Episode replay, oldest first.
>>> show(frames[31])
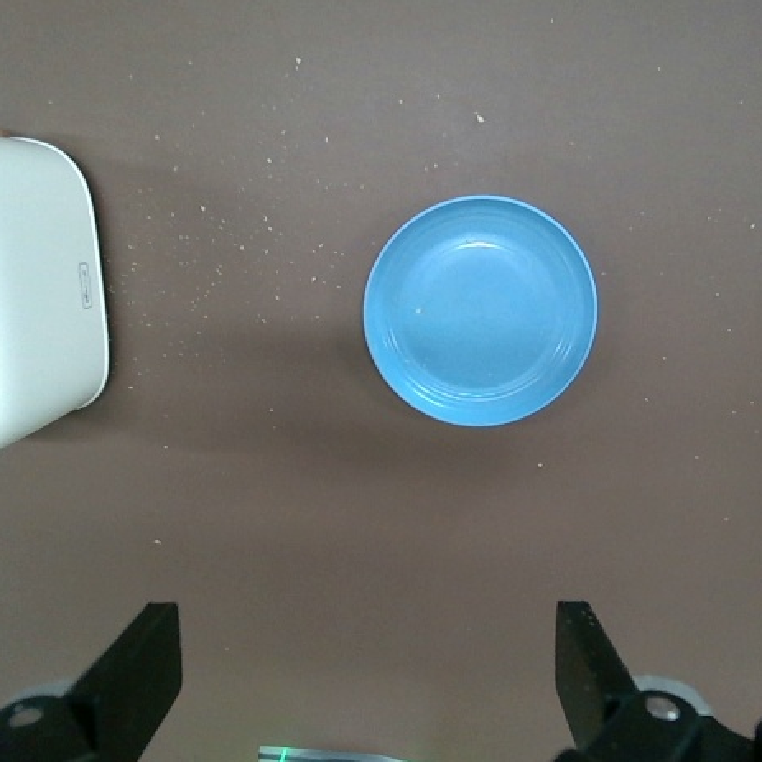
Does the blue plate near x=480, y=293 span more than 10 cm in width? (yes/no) yes
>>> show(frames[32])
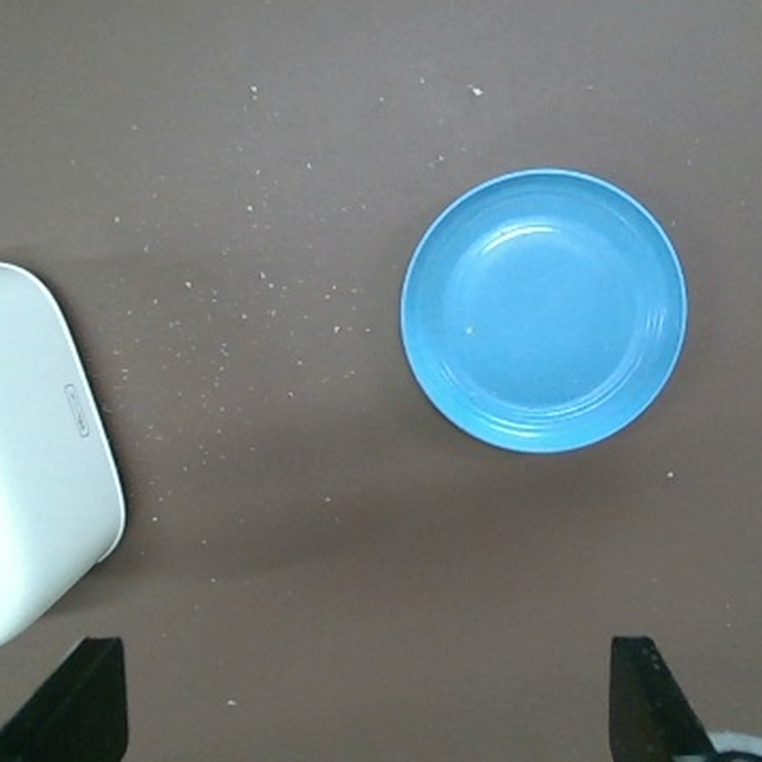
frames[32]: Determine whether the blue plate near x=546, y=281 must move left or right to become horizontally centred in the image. left
